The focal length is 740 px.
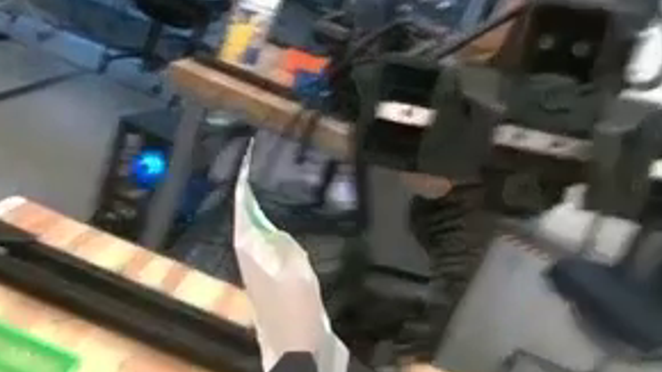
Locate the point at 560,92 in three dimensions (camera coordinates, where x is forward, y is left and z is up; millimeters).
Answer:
(420, -122, 49)

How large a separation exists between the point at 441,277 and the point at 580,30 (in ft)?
0.904

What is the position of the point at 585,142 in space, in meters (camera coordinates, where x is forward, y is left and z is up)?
(0.406, -0.131, 0.021)

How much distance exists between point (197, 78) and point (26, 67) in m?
2.957

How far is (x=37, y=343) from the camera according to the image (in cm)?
50.3

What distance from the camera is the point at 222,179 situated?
292.0 cm

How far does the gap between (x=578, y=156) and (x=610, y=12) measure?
0.077 metres

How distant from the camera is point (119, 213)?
8.251 ft

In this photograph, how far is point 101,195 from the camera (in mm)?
2589

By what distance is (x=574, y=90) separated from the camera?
42.2 centimetres

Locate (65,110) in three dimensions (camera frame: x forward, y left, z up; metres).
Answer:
(3.949, 1.451, 0.410)

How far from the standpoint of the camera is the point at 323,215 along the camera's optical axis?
10.451 ft

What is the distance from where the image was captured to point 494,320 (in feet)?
10.567

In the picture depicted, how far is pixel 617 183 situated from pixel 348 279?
0.284 m

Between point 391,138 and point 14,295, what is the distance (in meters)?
0.403

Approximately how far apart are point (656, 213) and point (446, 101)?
0.122 metres

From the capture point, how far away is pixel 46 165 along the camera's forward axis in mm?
3193

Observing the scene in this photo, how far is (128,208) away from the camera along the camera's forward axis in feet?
8.160
